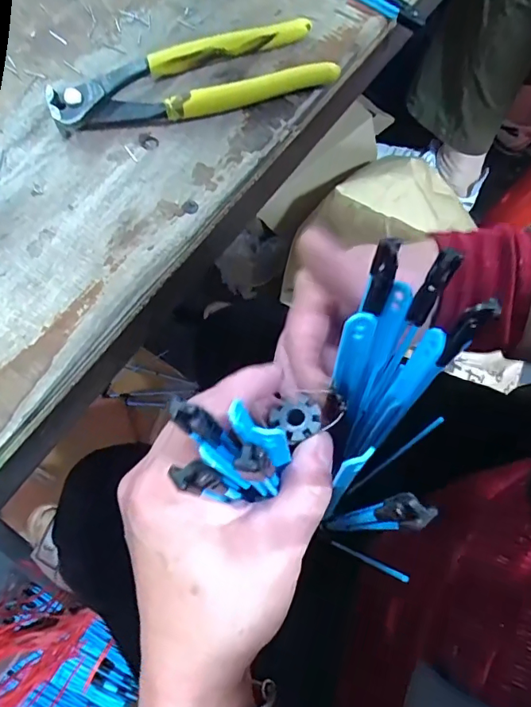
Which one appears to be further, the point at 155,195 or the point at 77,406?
the point at 77,406

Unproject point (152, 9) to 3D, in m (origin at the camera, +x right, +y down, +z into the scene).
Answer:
(-0.074, -0.225, 0.316)

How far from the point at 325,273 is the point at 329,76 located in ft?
0.488

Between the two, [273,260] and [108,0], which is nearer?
[108,0]

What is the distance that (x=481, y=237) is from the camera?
0.861 ft

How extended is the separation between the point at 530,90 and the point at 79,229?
3.066 ft

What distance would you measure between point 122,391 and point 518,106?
38.37 inches

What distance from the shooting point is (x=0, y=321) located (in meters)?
0.235

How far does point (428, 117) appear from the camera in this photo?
869mm

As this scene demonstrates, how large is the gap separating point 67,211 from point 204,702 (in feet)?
0.768

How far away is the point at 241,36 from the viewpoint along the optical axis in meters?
0.294

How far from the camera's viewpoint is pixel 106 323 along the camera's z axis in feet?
0.786

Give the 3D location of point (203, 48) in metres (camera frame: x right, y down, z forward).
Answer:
(-0.037, -0.183, 0.289)

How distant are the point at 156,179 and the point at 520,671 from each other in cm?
27.5

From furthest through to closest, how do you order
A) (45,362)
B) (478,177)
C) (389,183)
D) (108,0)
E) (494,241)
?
(478,177) → (389,183) → (108,0) → (494,241) → (45,362)

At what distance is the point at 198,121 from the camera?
0.284 metres

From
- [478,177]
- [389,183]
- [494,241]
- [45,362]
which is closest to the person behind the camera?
[45,362]

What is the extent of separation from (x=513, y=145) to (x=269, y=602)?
47.31 inches

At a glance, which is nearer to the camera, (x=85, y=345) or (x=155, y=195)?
(x=85, y=345)

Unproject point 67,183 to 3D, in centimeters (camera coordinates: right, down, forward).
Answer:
(-10.9, -9.4, 26.6)

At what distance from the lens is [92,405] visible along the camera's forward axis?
1.010m

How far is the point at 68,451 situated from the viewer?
0.997 m

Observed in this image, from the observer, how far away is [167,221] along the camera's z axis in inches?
10.23
